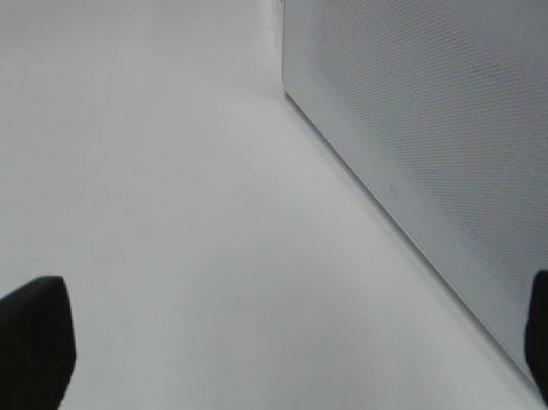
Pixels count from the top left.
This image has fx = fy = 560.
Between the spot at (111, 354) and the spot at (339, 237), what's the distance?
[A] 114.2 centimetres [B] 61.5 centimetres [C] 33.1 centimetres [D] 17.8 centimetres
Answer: [D]
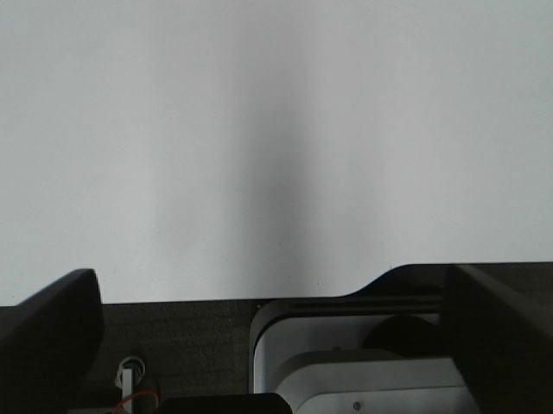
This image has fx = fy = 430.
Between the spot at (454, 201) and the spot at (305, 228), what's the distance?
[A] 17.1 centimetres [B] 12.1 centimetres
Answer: [B]
